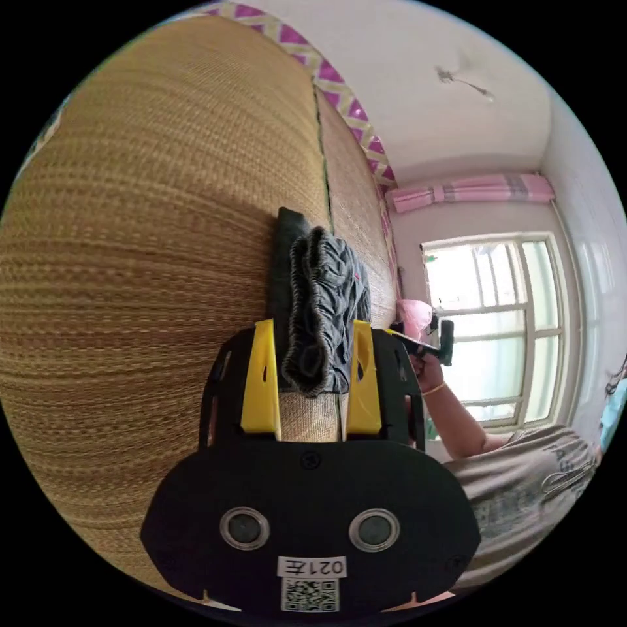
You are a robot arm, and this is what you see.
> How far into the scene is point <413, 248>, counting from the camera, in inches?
I'd estimate 80 in.
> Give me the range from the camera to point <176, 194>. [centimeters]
That's 13 cm.
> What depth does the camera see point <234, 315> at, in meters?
Depth: 0.20 m.
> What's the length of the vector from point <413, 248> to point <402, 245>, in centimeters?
I'd say 15 cm.
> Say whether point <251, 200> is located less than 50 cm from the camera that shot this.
Yes
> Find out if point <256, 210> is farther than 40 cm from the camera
No
